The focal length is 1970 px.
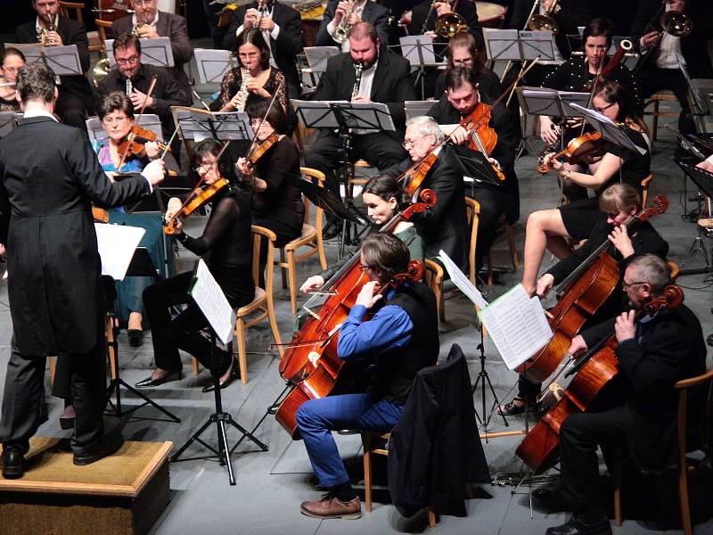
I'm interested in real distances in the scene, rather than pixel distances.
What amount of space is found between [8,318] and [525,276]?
3.33 metres

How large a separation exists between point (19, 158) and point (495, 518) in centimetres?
241

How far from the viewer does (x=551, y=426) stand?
25.8ft

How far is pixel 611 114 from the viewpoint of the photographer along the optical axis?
38.0 feet

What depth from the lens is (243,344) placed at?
1040 cm

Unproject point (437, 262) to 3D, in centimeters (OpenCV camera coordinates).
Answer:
(43, -3, 1063)

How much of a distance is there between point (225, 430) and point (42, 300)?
6.46 feet

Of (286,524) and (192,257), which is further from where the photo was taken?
(192,257)

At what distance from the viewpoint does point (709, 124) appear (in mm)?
14336

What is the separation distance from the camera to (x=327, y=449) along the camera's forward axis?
8.01m

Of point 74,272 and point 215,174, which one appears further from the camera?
point 215,174

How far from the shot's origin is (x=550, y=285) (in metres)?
9.65

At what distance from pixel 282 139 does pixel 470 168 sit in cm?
134

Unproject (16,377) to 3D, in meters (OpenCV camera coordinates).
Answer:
(-1.37, 0.44, 7.93)

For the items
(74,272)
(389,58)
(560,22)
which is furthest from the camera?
(560,22)

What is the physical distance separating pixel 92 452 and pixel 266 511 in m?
0.78

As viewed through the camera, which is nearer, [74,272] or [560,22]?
[74,272]

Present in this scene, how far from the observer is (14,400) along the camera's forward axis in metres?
7.93

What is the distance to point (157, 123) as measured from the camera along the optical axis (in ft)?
42.5

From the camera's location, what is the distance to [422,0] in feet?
65.1

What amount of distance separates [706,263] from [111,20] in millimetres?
9197

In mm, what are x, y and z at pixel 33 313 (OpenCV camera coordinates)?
(-1272, 181, 7766)

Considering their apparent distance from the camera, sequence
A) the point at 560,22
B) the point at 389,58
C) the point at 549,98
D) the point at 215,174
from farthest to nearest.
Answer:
the point at 560,22
the point at 389,58
the point at 549,98
the point at 215,174
